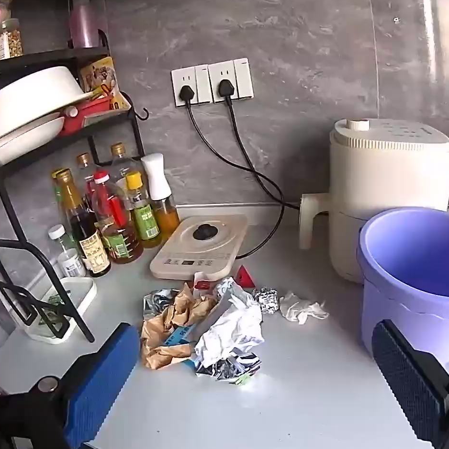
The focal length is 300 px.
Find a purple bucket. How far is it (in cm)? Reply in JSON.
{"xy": [433, 270], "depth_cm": 38.9}
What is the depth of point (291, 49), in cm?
49.4
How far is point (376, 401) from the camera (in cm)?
30.5
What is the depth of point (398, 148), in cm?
34.8
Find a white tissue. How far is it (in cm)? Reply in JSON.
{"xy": [295, 308], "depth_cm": 43.6}
